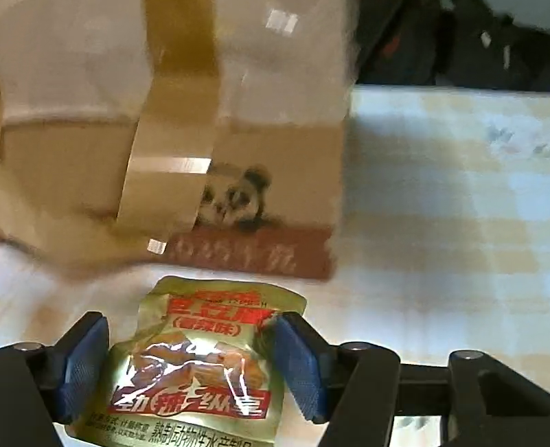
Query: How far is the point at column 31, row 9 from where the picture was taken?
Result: 0.184 metres
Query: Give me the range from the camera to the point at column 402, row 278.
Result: 0.253 metres
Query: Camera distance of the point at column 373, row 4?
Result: 1.243 metres
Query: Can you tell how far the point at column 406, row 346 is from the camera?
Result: 0.218 metres
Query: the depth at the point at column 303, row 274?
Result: 0.249 metres
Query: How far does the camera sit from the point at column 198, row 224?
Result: 0.241 metres
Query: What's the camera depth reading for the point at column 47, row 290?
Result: 0.253 metres
